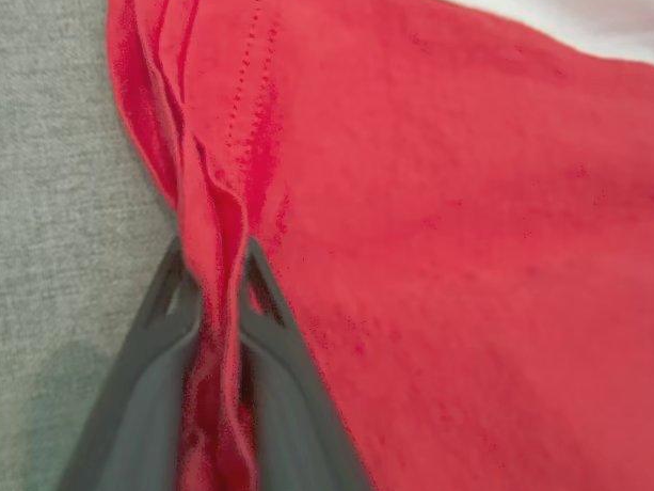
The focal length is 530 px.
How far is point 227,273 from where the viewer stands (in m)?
0.088

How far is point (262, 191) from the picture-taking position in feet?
0.344

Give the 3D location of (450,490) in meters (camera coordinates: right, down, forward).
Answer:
(0.021, 0.043, 0.100)

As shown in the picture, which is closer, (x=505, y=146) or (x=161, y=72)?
(x=161, y=72)

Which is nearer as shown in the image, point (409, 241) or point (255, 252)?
point (255, 252)

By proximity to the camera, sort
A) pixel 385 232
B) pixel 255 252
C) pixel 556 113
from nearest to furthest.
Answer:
1. pixel 255 252
2. pixel 385 232
3. pixel 556 113

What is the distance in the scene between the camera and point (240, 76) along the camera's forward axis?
11.0 cm

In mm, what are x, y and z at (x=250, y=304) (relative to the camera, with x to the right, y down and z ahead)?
(-12, 10, 84)

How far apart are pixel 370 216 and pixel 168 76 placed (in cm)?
5.1

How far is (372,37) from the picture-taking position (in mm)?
128

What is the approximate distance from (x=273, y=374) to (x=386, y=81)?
7.9 centimetres

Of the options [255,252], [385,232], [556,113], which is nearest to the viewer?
[255,252]

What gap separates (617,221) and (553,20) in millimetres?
54

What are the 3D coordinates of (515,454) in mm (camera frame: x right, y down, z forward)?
(34, 38, 107)

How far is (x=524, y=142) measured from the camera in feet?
0.434

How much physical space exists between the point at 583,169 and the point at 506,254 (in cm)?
3.0

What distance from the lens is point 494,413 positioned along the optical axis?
0.109 meters

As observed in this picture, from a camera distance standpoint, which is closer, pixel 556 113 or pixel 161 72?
pixel 161 72

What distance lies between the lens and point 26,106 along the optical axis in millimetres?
93

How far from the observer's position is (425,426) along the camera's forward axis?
102 millimetres

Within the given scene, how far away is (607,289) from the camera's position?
0.427 feet

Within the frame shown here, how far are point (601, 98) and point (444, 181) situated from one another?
54mm
